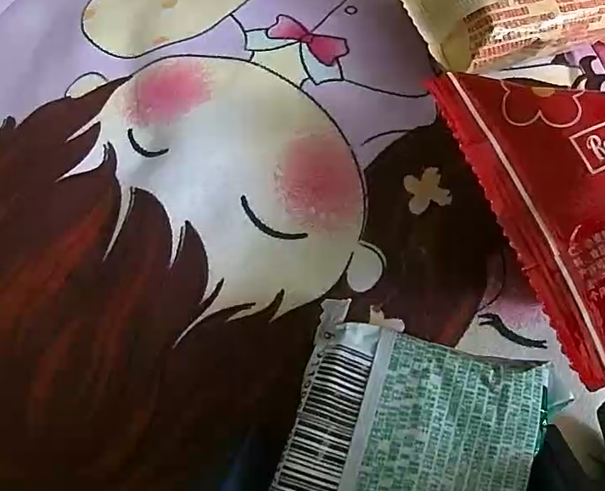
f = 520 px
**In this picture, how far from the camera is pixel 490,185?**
Depth: 10.1cm.

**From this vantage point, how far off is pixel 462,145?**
About 10.5cm.

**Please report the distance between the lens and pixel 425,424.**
Somewhere near 9.6cm.

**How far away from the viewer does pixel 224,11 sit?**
Looks like 16.1cm.

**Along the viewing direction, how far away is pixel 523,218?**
That's 9.6cm.

